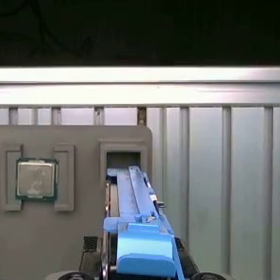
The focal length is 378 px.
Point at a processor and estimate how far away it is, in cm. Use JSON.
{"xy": [38, 180], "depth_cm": 33.1}
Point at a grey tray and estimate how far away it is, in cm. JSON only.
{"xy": [85, 137], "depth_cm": 34.4}
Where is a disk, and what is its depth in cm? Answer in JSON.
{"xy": [132, 200], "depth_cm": 18.5}
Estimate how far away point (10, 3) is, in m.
1.170
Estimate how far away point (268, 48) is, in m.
1.192
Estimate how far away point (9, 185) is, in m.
0.335
